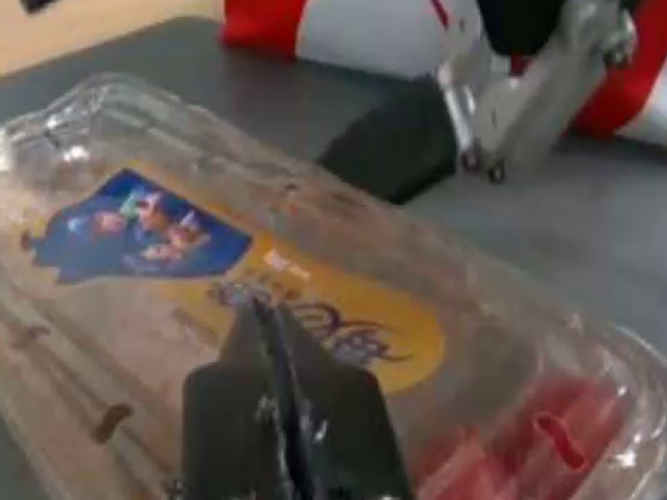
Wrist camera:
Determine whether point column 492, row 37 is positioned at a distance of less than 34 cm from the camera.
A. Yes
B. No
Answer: A
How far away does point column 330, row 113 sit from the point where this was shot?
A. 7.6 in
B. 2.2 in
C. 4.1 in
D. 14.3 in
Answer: D
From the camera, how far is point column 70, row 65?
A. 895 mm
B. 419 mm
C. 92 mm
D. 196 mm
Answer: B
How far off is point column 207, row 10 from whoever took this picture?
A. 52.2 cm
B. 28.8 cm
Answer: A
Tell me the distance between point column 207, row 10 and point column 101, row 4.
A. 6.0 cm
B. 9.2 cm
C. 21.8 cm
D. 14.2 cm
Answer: B
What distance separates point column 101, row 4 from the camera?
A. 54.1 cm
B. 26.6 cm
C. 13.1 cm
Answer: A
